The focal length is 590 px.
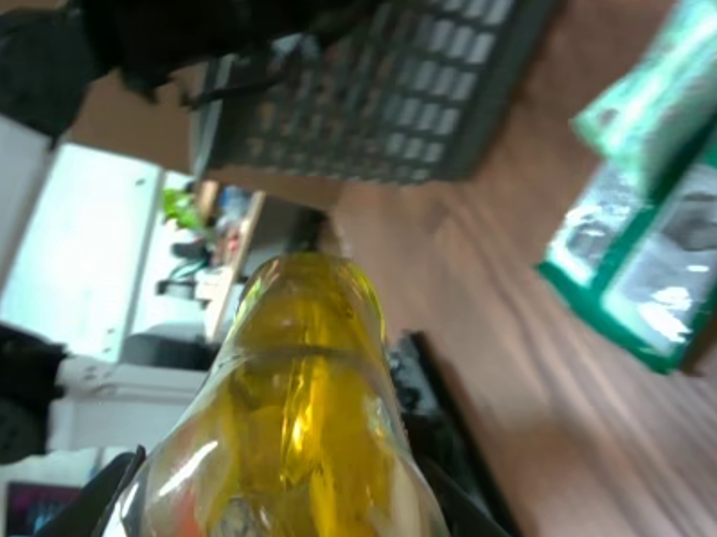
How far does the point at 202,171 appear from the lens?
1.736ft

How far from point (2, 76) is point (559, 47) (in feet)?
1.485

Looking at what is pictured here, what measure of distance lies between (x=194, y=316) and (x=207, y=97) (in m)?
2.518

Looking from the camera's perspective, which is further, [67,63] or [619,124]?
[619,124]

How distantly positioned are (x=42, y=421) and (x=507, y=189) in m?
0.443

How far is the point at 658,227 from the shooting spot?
39.9cm

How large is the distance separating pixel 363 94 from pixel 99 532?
51.7 cm

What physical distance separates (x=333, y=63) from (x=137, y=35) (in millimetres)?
232

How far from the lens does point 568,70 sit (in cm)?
52.3

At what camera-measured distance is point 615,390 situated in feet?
1.377

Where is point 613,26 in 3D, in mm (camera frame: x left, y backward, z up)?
(-196, -485, 190)

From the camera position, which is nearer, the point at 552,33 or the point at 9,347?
the point at 9,347

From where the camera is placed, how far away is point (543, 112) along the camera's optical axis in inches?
21.45

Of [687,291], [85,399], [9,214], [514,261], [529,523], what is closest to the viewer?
[9,214]

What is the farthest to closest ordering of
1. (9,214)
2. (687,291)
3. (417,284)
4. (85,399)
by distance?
(417,284)
(85,399)
(687,291)
(9,214)

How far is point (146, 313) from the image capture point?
2.871 meters

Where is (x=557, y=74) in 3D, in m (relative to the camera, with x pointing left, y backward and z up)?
(-0.171, -0.536, 0.170)

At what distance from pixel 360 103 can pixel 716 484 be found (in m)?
0.390

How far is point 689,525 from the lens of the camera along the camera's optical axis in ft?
1.168

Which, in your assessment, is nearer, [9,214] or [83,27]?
[83,27]

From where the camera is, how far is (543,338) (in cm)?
49.1

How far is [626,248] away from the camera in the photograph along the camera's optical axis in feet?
1.373

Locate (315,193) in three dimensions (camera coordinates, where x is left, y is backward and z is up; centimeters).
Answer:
(7.7, -100.7, 13.0)
